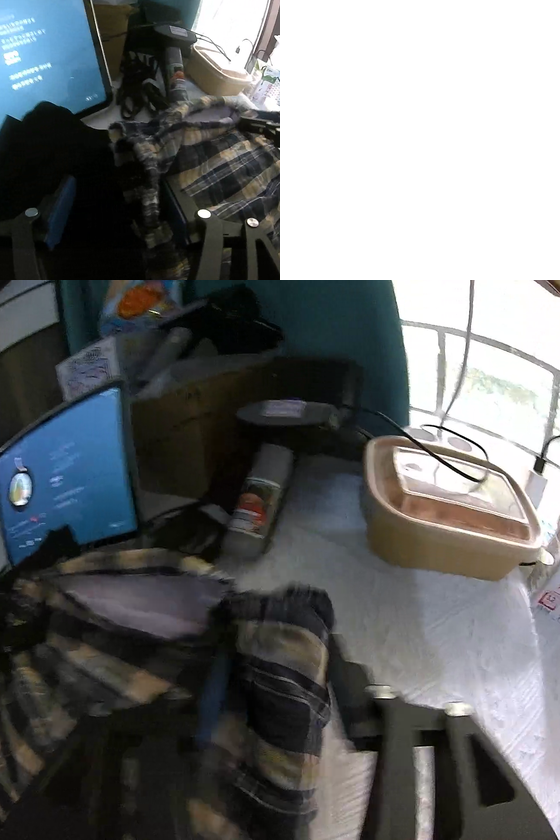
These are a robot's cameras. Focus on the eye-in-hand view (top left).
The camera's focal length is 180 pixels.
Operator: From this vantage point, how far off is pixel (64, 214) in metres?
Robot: 0.082 metres
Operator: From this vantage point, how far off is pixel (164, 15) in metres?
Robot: 0.268 metres
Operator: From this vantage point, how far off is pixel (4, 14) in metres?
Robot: 0.090 metres
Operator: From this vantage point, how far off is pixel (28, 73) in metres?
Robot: 0.127 metres
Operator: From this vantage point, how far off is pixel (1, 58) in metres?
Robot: 0.104 metres
